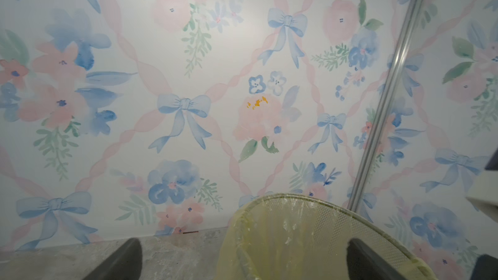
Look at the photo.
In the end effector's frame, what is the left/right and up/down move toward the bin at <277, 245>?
49 millimeters to the right and 237 millimeters down

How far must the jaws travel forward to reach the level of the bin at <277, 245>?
approx. 169 millimeters

